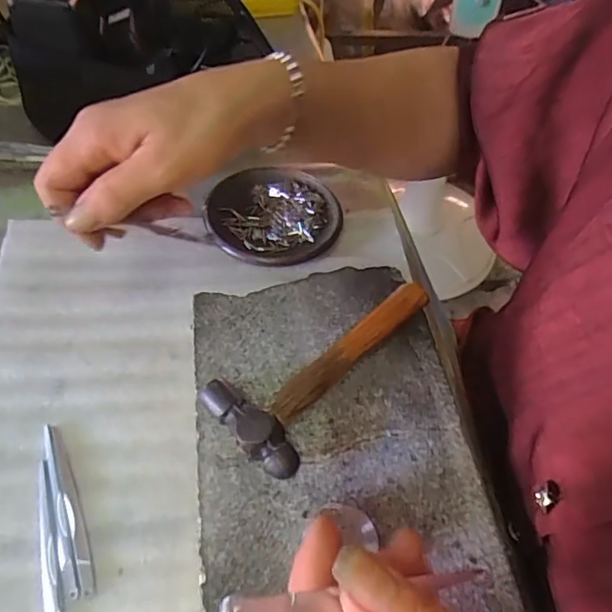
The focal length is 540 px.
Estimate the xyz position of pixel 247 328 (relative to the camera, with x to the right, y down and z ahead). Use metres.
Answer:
(-0.036, 0.014, 0.339)

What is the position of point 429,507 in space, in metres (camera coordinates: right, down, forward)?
(0.064, 0.105, 0.285)

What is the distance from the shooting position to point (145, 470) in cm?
33.8

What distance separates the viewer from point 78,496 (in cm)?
32.3

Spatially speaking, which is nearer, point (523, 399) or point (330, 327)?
point (523, 399)

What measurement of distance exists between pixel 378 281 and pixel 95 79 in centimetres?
35.7

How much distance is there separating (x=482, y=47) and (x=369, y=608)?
1.076 feet

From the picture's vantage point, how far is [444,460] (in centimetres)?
30.1

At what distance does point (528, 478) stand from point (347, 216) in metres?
0.267

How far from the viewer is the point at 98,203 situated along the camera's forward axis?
0.277m

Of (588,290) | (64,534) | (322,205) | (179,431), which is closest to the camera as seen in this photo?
(588,290)

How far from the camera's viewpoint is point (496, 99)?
32.1cm

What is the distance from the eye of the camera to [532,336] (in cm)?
27.2

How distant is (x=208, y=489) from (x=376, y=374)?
0.115m

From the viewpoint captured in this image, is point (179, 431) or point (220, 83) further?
point (179, 431)

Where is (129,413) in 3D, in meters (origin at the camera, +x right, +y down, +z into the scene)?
(-0.115, 0.070, 0.360)

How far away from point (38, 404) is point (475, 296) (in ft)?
3.143

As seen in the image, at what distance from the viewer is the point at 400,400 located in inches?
12.57

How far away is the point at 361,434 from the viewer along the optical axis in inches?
12.02

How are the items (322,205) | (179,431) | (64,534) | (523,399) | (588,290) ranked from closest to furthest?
1. (588,290)
2. (523,399)
3. (64,534)
4. (179,431)
5. (322,205)

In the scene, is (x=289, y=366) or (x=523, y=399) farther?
(x=289, y=366)

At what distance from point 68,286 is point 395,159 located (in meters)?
0.262

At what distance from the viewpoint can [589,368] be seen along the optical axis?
242 millimetres
